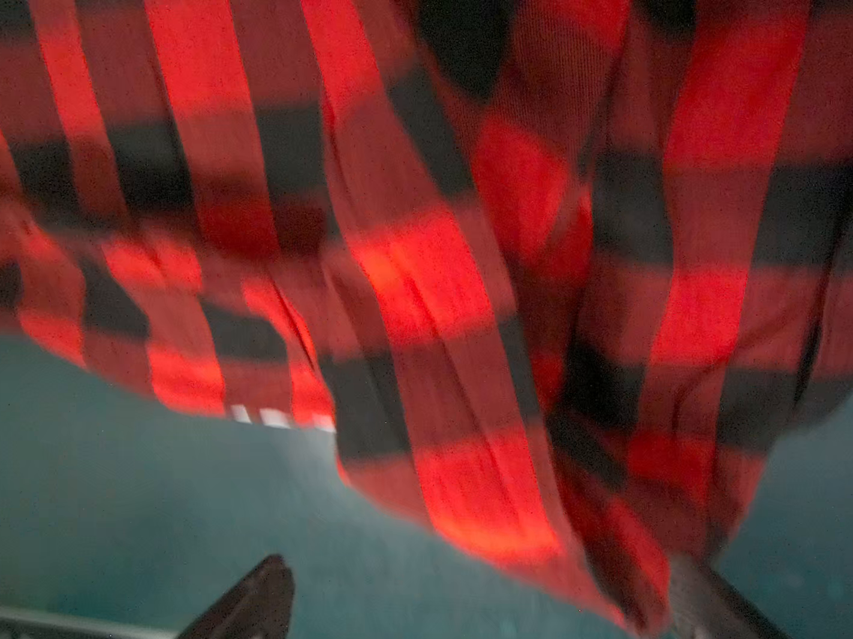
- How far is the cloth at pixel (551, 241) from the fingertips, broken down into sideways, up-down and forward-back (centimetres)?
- 3.6 cm right, 5.1 cm up, 10.1 cm forward
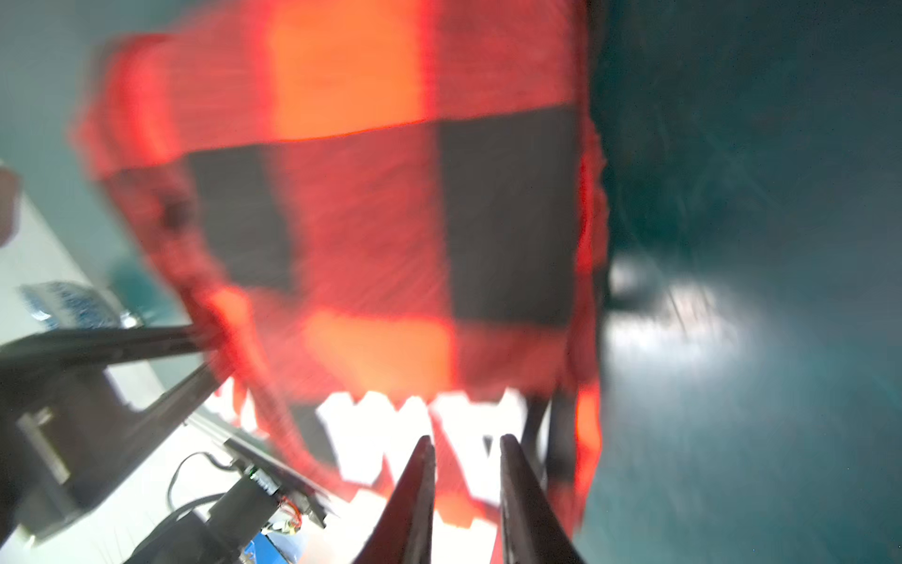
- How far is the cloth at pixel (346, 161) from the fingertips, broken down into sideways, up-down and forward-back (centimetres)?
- 2.5 cm left, 7.6 cm up, 1.8 cm forward
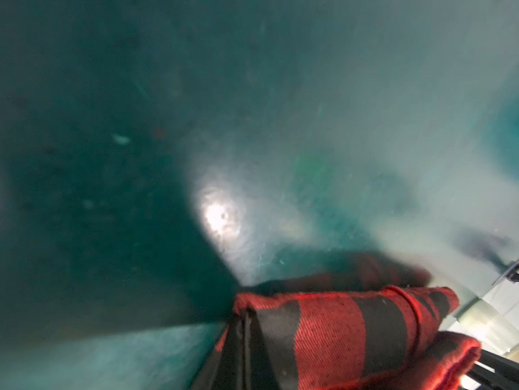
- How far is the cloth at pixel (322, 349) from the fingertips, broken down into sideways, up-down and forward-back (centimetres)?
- 3.2 cm right, 0.3 cm down, 0.5 cm back
